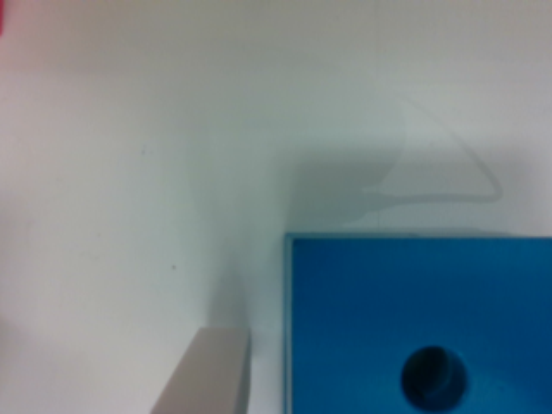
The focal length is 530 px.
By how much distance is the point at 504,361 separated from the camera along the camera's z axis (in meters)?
0.133

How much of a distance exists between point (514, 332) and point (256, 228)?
0.075 m

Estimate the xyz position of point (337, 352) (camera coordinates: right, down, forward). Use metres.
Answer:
(0.015, 0.036, 0.130)

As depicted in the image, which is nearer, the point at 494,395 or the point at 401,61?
the point at 494,395

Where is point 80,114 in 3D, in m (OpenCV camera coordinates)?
(-0.058, -0.027, 0.156)

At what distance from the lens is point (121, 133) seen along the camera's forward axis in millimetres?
157

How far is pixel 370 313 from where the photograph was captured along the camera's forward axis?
13.0cm

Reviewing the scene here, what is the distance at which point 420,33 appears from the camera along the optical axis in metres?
0.162

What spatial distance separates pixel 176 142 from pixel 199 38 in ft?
0.103

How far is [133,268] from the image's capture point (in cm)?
15.7

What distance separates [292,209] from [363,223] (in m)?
0.022

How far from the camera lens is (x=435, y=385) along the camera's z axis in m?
0.141

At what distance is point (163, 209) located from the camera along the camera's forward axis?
0.158 metres

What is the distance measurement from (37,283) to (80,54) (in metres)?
0.068

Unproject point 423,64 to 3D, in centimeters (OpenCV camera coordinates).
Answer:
(4.4, -4.3, 16.2)

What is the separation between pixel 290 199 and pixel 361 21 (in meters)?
0.058

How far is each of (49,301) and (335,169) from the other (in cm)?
9.3

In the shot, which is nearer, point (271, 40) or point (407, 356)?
point (407, 356)

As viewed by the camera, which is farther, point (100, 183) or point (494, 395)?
point (100, 183)

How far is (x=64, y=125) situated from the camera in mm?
156

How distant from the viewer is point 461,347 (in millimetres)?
132
